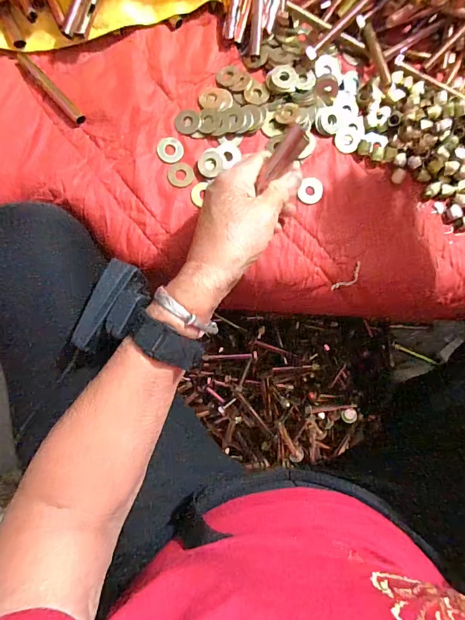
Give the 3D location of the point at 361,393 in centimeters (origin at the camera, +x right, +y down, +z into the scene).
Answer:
(23.0, 14.8, 66.9)

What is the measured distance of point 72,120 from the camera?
35.7 centimetres

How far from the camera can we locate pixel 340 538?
30.0cm

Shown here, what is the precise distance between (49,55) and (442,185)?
405mm

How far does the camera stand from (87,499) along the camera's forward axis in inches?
9.77

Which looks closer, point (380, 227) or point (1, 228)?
point (1, 228)

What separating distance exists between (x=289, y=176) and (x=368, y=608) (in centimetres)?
30.0

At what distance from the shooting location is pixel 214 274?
26.7cm

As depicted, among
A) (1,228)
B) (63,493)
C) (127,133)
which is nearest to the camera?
(63,493)

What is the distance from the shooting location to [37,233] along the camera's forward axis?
321 millimetres

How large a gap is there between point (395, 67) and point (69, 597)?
50.5 centimetres

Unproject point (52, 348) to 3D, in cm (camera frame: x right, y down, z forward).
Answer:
(-14.2, 3.1, 29.9)

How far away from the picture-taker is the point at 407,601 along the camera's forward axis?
9.07 inches

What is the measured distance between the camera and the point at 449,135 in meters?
0.364

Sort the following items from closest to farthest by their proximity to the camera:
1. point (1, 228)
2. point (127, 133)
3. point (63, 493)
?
point (63, 493) < point (1, 228) < point (127, 133)

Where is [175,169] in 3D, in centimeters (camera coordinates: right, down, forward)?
(-5.5, -13.3, 35.8)

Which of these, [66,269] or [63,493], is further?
[66,269]

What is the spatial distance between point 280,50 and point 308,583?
454 millimetres

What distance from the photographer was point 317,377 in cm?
61.0

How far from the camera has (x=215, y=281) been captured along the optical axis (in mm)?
269

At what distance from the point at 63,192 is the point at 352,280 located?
282mm

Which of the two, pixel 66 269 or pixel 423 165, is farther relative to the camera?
pixel 423 165

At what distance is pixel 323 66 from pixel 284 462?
555 mm
